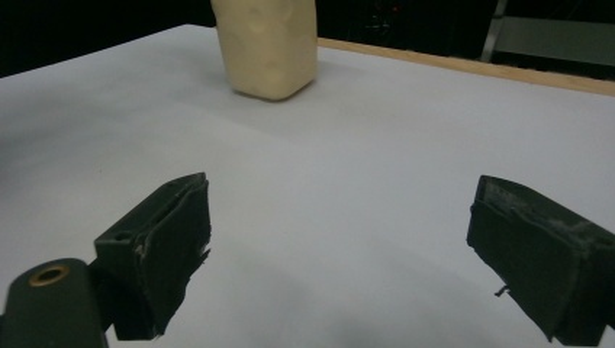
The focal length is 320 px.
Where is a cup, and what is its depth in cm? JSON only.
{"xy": [269, 47], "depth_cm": 29.0}
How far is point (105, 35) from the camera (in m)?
0.72
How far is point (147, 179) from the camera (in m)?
0.24
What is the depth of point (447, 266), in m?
0.17
